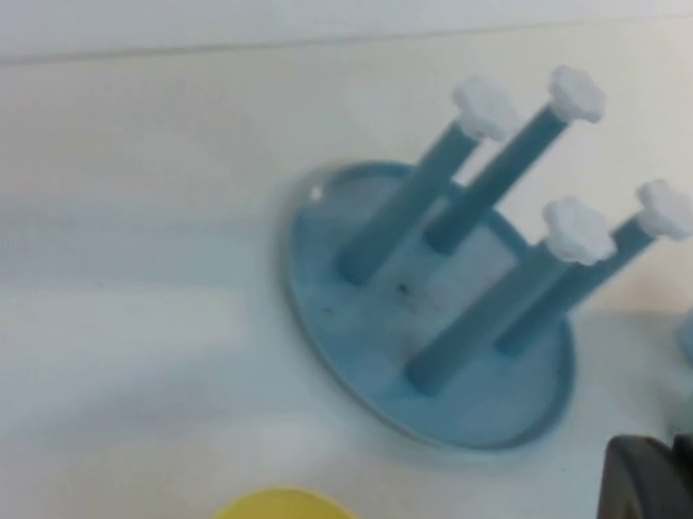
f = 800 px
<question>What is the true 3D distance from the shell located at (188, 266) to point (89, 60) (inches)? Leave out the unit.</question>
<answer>No shell in view</answer>
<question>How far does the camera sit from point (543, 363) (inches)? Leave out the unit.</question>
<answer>20.2</answer>
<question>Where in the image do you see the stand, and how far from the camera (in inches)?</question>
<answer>(371, 350), 18.2 in</answer>
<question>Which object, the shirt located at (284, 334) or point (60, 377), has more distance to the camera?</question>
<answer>Not in the image</answer>
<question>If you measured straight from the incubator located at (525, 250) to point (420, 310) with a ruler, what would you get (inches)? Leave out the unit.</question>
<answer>Incubator not visible</answer>
